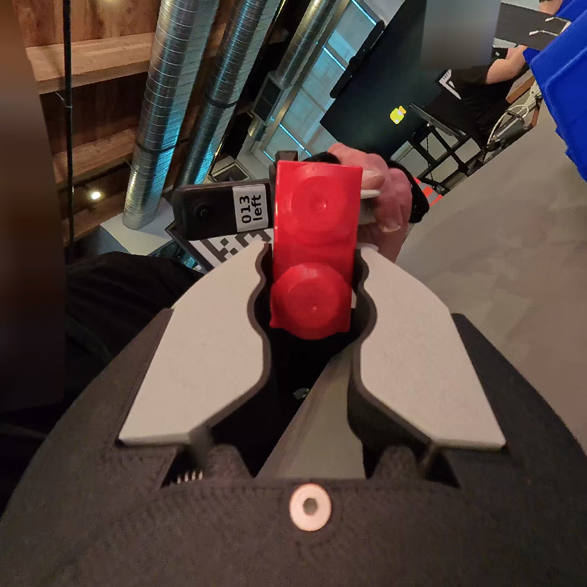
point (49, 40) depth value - 2649 millimeters
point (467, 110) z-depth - 1928 millimeters
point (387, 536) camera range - 50 millimeters
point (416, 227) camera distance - 657 millimeters
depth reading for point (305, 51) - 4343 millimeters
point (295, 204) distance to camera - 114 millimeters
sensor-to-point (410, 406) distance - 70 millimeters
